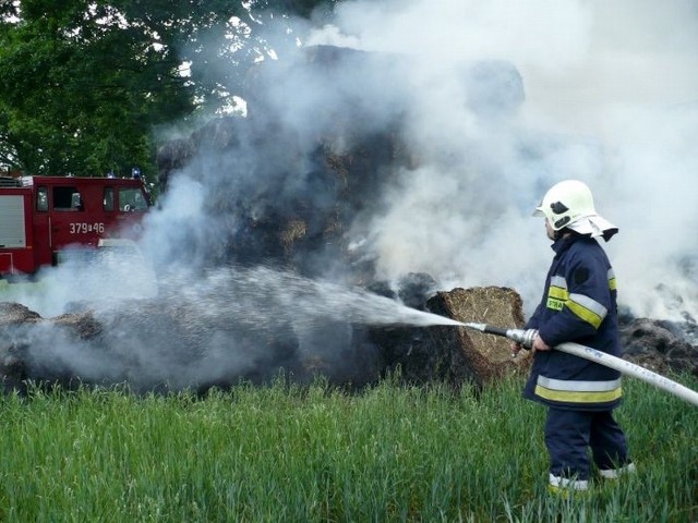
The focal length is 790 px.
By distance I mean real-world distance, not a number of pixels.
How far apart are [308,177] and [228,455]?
168 inches

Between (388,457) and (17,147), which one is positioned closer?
(388,457)

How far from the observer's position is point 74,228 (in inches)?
586

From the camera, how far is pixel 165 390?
260 inches

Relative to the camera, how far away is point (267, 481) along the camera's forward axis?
133 inches

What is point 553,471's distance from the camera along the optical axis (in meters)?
3.63

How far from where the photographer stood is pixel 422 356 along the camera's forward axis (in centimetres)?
660

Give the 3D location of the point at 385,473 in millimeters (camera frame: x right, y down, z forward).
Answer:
(166, 963, 3605)

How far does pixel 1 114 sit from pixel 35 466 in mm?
23243

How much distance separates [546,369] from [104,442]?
2.29 m

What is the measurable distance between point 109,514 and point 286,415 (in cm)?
195

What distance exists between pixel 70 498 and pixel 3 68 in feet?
51.4

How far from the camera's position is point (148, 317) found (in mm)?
6770

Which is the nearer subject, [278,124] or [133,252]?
[278,124]

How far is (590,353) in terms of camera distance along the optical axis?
356 cm

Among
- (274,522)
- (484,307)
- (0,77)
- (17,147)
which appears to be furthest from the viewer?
(17,147)

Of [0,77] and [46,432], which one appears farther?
[0,77]

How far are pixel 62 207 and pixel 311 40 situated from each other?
6.59 metres

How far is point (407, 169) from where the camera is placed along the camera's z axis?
766cm

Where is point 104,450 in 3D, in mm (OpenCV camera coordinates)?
(-1233, 953, 4000)

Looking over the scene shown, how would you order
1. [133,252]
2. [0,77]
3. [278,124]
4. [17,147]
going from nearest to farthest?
[278,124] → [133,252] → [0,77] → [17,147]

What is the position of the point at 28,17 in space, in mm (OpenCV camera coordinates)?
(-7120, -5422, 17672)

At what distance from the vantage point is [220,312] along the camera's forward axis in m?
7.12
